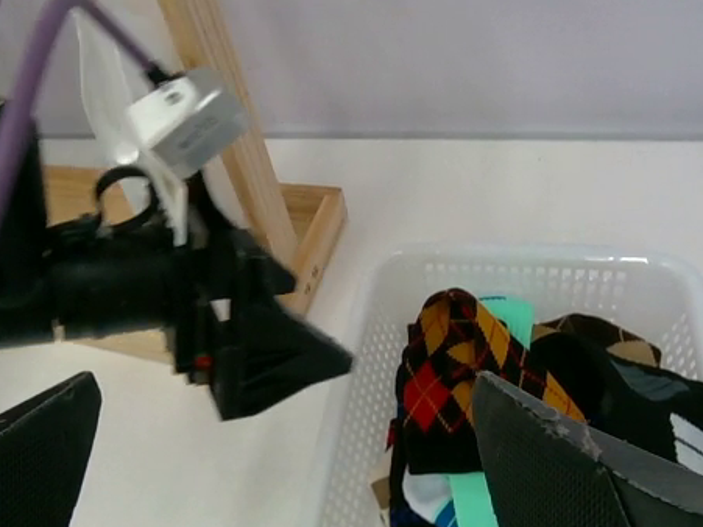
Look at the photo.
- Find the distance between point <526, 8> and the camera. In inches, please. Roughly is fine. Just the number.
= 27
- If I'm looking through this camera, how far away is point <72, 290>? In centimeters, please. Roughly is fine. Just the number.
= 27
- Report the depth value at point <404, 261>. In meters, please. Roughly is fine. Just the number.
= 0.55
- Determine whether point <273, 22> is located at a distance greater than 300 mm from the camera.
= yes
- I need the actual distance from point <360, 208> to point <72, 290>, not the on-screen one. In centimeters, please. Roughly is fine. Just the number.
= 50
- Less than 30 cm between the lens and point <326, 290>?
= no
